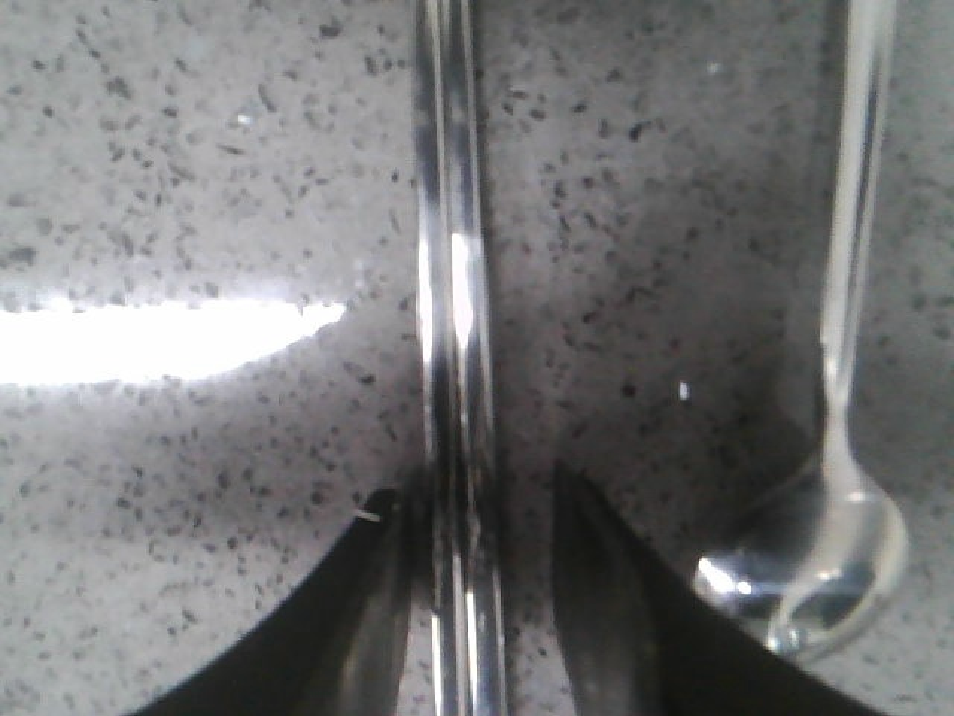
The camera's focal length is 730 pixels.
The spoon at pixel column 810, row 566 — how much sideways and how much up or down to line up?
You'd go 5.7cm right and 1.2cm down.
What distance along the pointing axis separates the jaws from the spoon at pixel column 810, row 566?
Approximately 1.1cm.
